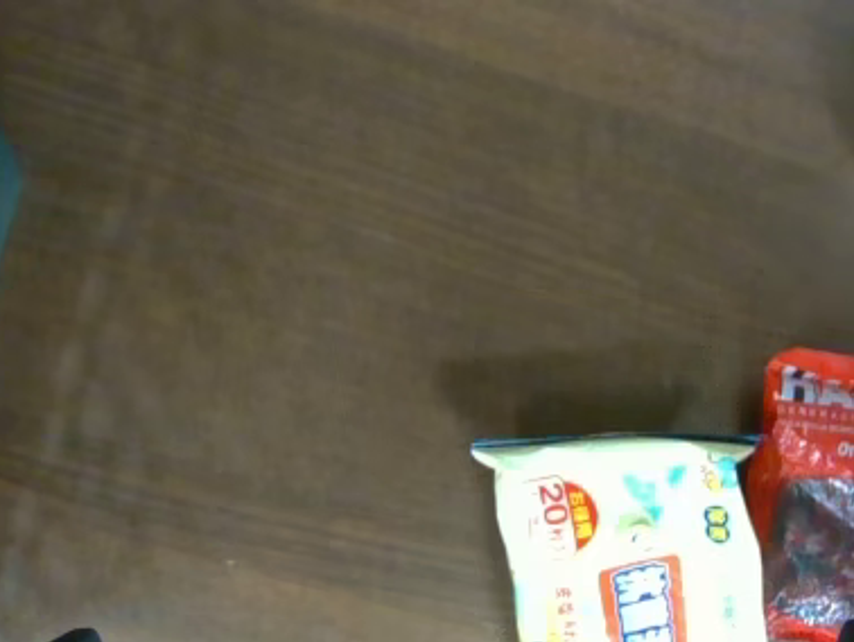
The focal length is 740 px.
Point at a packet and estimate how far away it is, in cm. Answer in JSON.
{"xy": [626, 534], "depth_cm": 34.3}
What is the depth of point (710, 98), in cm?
38.2
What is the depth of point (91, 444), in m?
0.36
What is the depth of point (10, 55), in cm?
35.1
